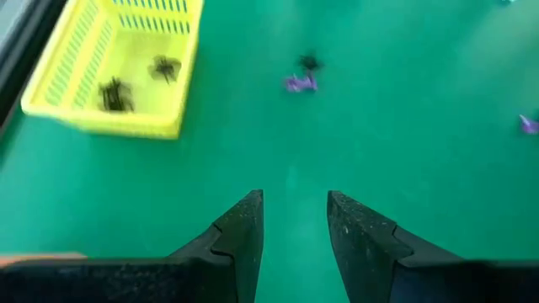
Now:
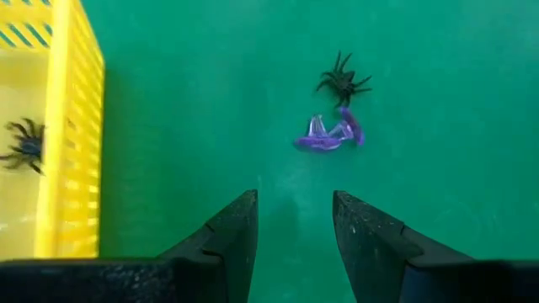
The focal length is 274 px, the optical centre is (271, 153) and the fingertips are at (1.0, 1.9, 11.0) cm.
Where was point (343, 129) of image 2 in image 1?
[306, 80]
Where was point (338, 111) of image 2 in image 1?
[305, 72]
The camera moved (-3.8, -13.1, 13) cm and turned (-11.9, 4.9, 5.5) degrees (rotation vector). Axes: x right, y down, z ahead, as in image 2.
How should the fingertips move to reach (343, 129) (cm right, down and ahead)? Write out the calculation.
Match in image 1: (306, 80)
Lens distortion: small
With the camera's turn undone = (306, 80) rotated by (11.9, -4.9, -5.5) degrees = (274, 13)
Parallax in y = 13 − 129 = -116 px
Pixels from centre = 13 − 153 = -140 px
Depth = (focal length × move down − pixels from centre × move ahead) ÷ parallax = (274 × (-13.1) − (-140) × 13) ÷ (-116) = (-3589.4 − (-1820)) ÷ (-116) = -1769.4 ÷ (-116) = 15.3 cm
Right of the camera = (x − centre x) × depth ÷ focal length = (343 − 271) × 15.3 ÷ 274 = 4.0 cm
Down from the camera = (y − centre y) × depth ÷ focal length = (129 − 153) × 15.3 ÷ 274 = -1.3 cm
Offset = (right, down, depth) − fingertips = (4.0, -1.3, 15.3) − (1.0, 1.9, 11.0) = (3.0, -3.2, 4.3) cm
Between the fingers? no
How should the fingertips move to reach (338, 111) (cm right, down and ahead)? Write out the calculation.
Match in image 1: (305, 72)
Lens distortion: small
With the camera's turn undone = (305, 72) rotated by (11.9, -4.9, -5.5) degrees = (272, 4)
Parallax in y = 4 − 111 = -107 px
Pixels from centre = 4 − 153 = -149 px
Depth = (focal length × move down − pixels from centre × move ahead) ÷ parallax = (274 × (-13.1) − (-149) × 13) ÷ (-107) = (-3589.4 − (-1937)) ÷ (-107) = -1652.4 ÷ (-107) = 15.4 cm
Right of the camera = (x − centre x) × depth ÷ focal length = (338 − 271) × 15.4 ÷ 274 = 3.8 cm
Down from the camera = (y − centre y) × depth ÷ focal length = (111 − 153) × 15.4 ÷ 274 = -2.4 cm
Offset = (right, down, depth) − fingertips = (3.8, -2.4, 15.4) − (1.0, 1.9, 11.0) = (2.8, -4.3, 4.4) cm
Between the fingers? no
